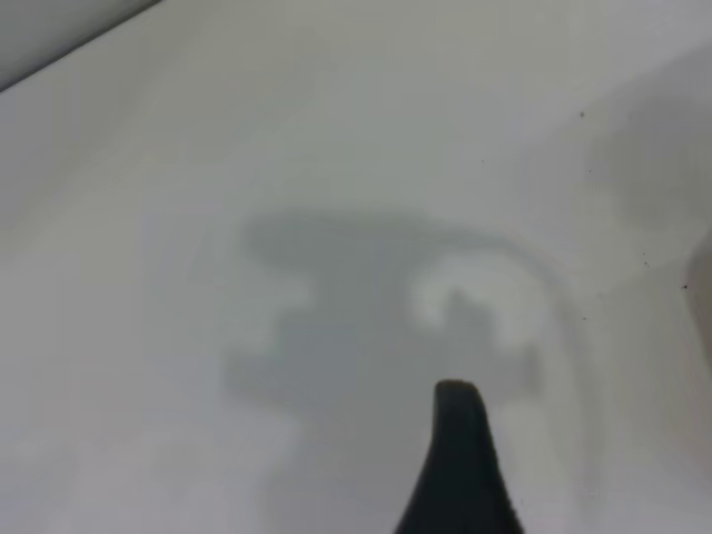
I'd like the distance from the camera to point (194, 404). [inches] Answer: ~14.6 inches
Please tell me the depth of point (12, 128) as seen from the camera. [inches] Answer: ~14.9 inches
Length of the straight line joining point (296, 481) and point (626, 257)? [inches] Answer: ~8.4 inches
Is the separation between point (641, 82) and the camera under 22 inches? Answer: yes
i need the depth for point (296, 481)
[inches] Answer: ~14.5 inches
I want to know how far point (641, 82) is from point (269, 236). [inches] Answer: ~8.5 inches
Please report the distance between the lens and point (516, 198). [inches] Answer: ~14.5 inches
